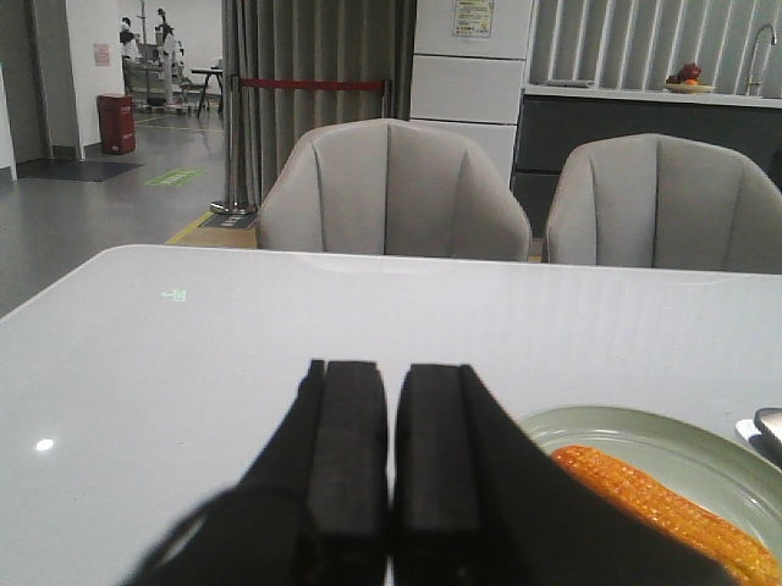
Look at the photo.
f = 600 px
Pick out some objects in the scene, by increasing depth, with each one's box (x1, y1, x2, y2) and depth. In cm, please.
orange textured food: [551, 446, 782, 586], 35.4 cm
pale green plate: [519, 405, 782, 560], 41.5 cm
beige upholstered chair: [258, 118, 530, 260], 119.3 cm
beige upholstered chair: [545, 134, 782, 273], 120.2 cm

